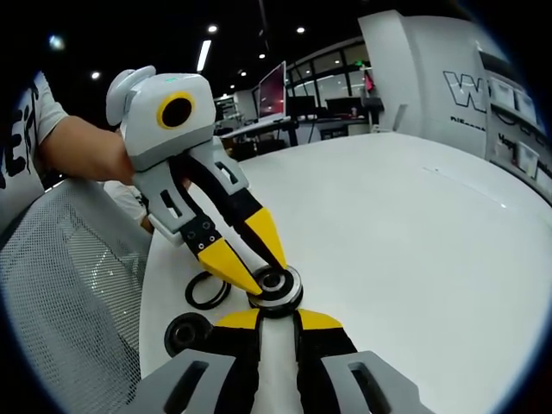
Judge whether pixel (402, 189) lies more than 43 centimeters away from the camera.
No
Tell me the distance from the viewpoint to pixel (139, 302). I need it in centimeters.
15 centimeters
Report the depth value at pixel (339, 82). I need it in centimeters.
251 centimeters
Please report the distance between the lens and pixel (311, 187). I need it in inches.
12 inches
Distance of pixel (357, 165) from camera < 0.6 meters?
Yes
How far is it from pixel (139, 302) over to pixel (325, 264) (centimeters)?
21 centimeters
